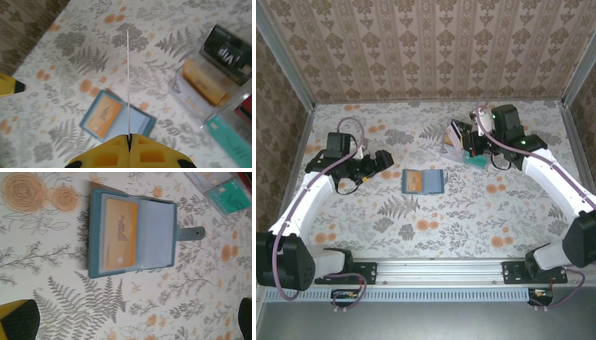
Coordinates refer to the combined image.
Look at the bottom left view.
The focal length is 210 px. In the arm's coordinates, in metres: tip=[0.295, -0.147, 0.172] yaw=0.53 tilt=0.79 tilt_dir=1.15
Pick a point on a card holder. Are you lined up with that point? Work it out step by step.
Card holder: at (156, 235)
Where the gripper would land if it went straight down: (42, 263)
Offset right in the image ≈ 0.155 m
Offset up in the image ≈ 0.024 m
Image right, in the arm's axes = (cos(yaw), sin(yaw)) = (cos(0.53), sin(0.53)) = (0.863, 0.506)
Image up, in the arm's axes = (-sin(yaw), cos(yaw)) = (-0.506, 0.863)
Move = offset right × image right + offset up × image up = 0.155 × (0.863, 0.506) + 0.024 × (-0.506, 0.863) = (0.122, 0.099) m
Target = tip + move = (0.295, -0.147) + (0.122, 0.099) = (0.417, -0.048) m
Distance to move = √(0.122² + 0.099²) = 0.157 m
Lined up (within 0.02 m)? 0.157 ≥ 0.02, so no
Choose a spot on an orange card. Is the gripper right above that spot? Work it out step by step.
Orange card: at (118, 235)
Where the gripper would land if it went straight down: (42, 263)
Offset right in the image ≈ 0.087 m
Offset up in the image ≈ 0.026 m
Image right, in the arm's axes = (cos(yaw), sin(yaw)) = (cos(0.53), sin(0.53)) = (0.863, 0.506)
Image up, in the arm's axes = (-sin(yaw), cos(yaw)) = (-0.506, 0.863)
Move = offset right × image right + offset up × image up = 0.087 × (0.863, 0.506) + 0.026 × (-0.506, 0.863) = (0.062, 0.066) m
Target = tip + move = (0.295, -0.147) + (0.062, 0.066) = (0.357, -0.081) m
Distance to move = √(0.062² + 0.066²) = 0.091 m
Lined up (within 0.02 m)? 0.091 ≥ 0.02, so no
